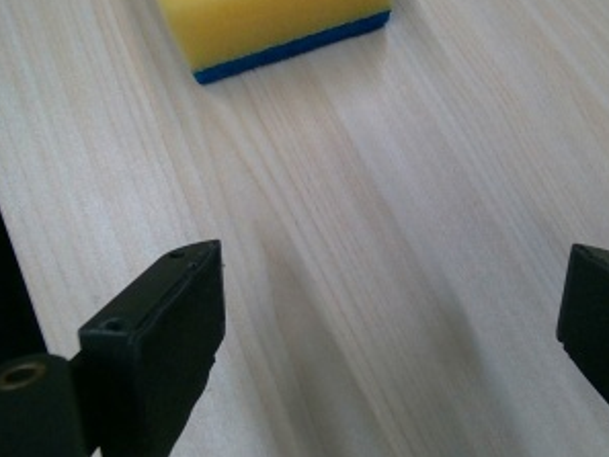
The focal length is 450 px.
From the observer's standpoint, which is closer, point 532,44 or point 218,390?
point 218,390

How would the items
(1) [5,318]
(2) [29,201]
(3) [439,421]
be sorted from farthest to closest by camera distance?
(1) [5,318] → (2) [29,201] → (3) [439,421]

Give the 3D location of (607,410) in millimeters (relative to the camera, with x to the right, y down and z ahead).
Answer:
(88, 53, 120)

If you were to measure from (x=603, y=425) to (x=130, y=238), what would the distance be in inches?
5.91

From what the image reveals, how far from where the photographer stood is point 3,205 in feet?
0.478

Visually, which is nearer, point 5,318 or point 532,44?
point 532,44

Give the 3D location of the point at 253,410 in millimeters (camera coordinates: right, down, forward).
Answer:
(-14, 51, 127)

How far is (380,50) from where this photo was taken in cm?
15.3

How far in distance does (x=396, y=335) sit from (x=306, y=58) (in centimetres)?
9.6

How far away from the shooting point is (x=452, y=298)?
131mm

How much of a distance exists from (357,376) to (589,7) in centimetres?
15.3

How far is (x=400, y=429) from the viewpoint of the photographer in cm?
12.3

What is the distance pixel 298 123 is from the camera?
148 millimetres

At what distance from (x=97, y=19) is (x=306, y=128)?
83 millimetres

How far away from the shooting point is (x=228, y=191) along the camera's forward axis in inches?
5.63

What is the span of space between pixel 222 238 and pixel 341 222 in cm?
3.7

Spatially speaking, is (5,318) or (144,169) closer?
(144,169)

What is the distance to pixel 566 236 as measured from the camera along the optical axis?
0.133 metres

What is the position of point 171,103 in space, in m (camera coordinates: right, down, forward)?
(-0.043, -0.041, 0.152)

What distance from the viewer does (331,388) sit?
5.01 inches

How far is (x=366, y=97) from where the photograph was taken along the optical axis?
0.487 feet

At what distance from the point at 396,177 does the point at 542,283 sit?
5.6 cm

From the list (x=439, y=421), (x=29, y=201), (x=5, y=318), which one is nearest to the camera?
(x=439, y=421)
